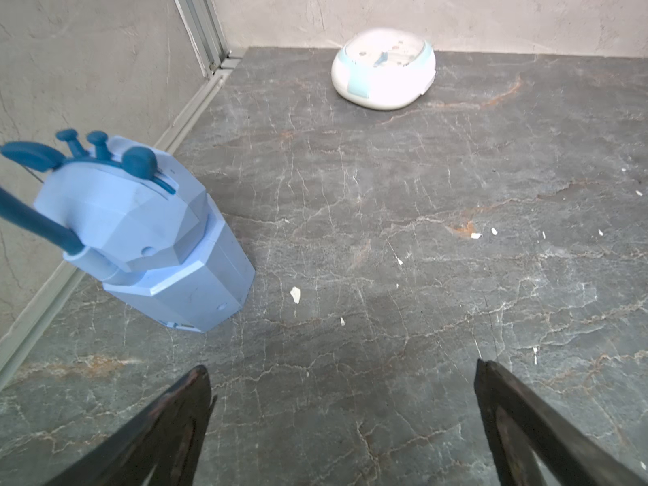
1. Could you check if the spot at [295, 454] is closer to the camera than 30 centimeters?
yes
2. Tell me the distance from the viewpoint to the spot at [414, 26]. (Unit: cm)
33.8 centimeters.
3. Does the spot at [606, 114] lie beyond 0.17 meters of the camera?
yes
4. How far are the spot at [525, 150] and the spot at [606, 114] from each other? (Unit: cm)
Straight line: 10.7 centimeters.
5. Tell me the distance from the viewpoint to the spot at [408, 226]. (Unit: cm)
The camera is 19.4 centimeters from the spot at [408, 226].
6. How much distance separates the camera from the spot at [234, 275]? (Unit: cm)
About 16.2 centimeters from the camera.
